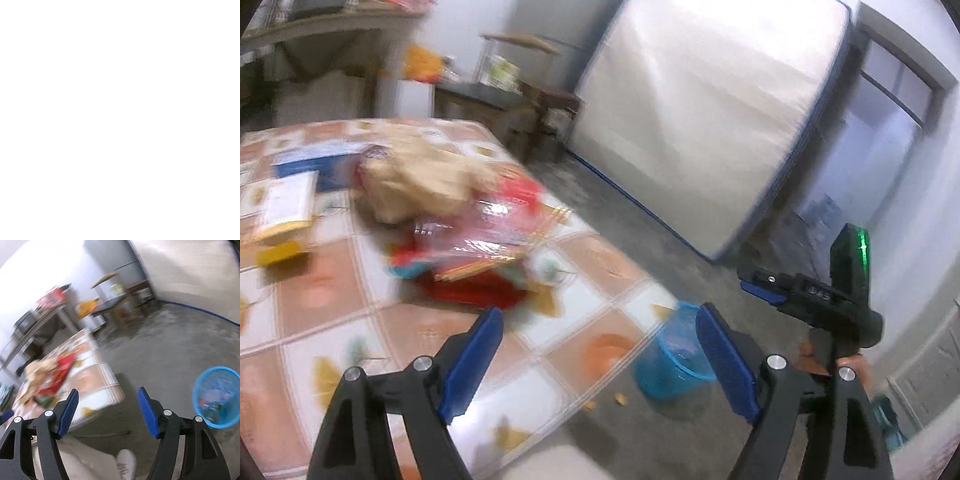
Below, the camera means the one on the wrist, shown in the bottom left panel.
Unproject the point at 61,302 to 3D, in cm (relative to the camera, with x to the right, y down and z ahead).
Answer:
(-59.0, -60.6, 98.1)

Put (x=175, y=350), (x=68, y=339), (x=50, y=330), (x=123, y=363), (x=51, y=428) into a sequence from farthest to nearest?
(x=50, y=330)
(x=123, y=363)
(x=175, y=350)
(x=68, y=339)
(x=51, y=428)

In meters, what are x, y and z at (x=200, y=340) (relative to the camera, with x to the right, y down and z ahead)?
(0.657, -0.157, 0.757)

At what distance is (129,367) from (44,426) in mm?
907

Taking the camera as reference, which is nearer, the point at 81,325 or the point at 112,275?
the point at 112,275

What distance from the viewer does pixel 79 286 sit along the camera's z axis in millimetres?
1851

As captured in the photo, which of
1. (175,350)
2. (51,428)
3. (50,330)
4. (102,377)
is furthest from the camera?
(50,330)

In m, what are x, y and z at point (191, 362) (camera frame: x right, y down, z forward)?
(0.491, 0.017, 0.683)

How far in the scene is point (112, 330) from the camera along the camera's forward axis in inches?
64.98

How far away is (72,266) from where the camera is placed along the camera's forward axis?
1554mm

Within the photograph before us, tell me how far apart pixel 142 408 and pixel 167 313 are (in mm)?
1459

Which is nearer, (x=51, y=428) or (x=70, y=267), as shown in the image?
(x=51, y=428)

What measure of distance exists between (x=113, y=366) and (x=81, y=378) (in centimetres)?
78.9

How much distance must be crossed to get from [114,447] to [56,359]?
22.11 inches

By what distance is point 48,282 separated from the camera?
1.547 meters

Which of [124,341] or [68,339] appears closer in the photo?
[68,339]

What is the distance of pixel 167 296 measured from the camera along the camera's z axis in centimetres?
135.9

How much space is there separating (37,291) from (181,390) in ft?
8.832

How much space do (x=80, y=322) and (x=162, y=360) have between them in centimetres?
148.3

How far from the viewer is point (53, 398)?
27.0 cm

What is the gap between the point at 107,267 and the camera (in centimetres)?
149.7

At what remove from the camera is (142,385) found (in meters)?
0.762

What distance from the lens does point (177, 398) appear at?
0.572 meters
